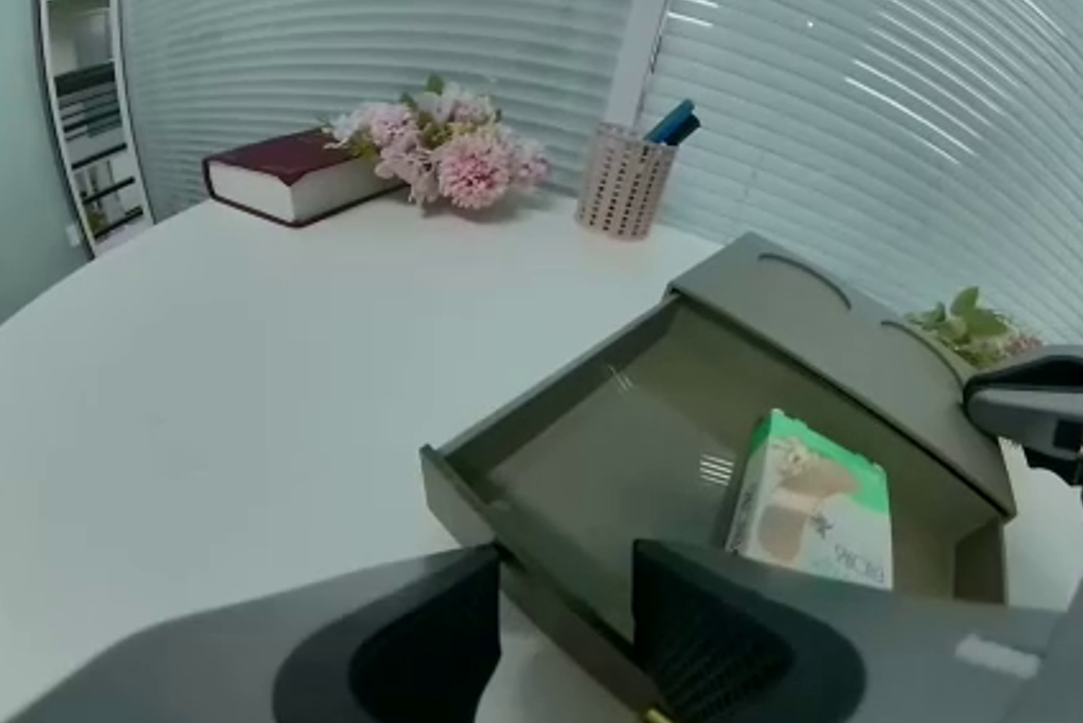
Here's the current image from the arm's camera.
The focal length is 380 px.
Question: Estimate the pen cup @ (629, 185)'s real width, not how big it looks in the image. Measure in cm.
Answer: 7.0

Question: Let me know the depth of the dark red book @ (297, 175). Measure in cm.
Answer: 25.4

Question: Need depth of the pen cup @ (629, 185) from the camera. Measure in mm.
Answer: 333

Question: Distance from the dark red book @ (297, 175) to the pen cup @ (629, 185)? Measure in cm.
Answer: 28.6

